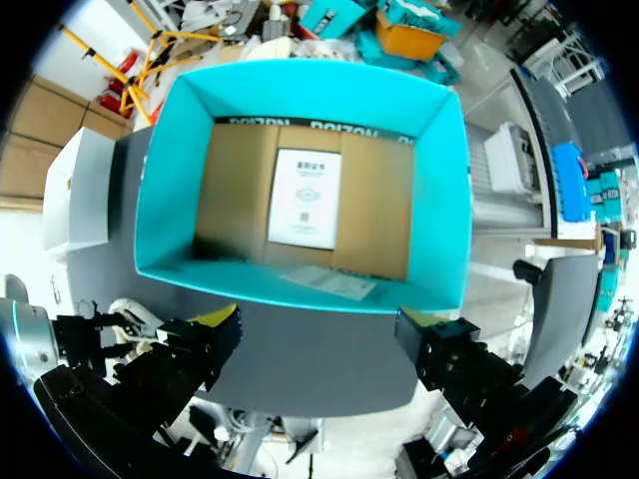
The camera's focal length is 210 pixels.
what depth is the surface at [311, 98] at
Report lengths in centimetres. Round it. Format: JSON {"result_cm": 27}
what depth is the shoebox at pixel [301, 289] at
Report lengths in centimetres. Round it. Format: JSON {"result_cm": 23}
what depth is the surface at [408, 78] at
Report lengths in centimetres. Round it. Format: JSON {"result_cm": 20}
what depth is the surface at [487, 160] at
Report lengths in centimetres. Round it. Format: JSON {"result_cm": 41}
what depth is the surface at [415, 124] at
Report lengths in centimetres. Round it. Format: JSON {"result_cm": 28}
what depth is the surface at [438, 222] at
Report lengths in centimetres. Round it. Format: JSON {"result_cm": 26}
